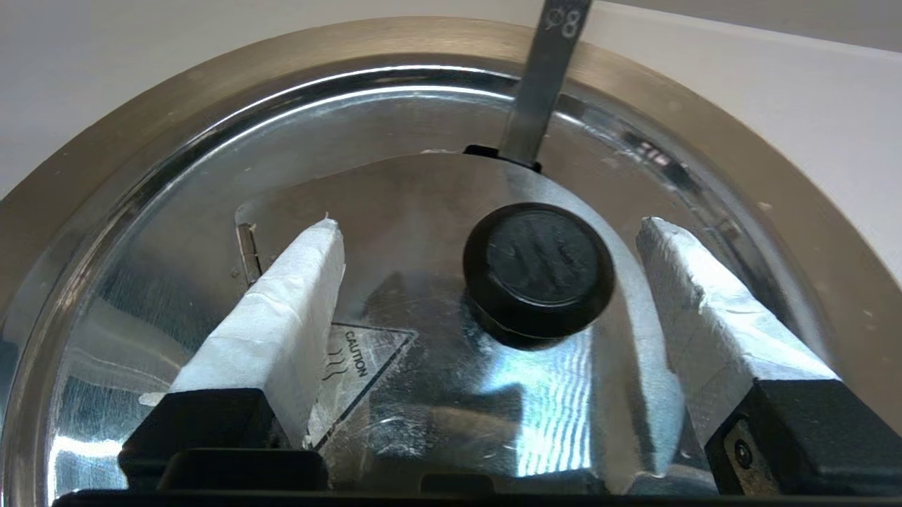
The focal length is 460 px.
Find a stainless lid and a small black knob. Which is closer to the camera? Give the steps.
Stainless lid: at (324, 122), depth ≈ 18.1 cm
Small black knob: at (537, 255), depth ≈ 12.4 cm
Comparison: 12.4 < 18.1
Closer to the camera: small black knob
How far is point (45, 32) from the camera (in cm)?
20.9
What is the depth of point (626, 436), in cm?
12.3
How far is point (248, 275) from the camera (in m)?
0.144
